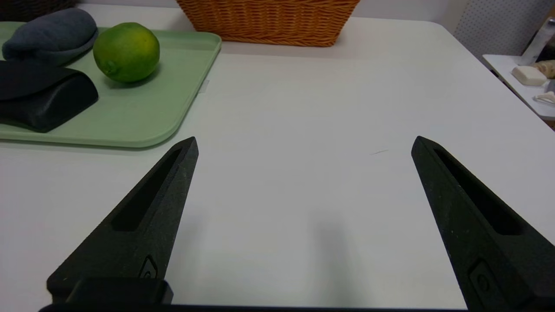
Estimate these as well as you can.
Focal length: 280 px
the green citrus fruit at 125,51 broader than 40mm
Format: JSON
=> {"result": true}
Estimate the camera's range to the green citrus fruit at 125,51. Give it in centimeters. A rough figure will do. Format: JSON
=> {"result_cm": 30}
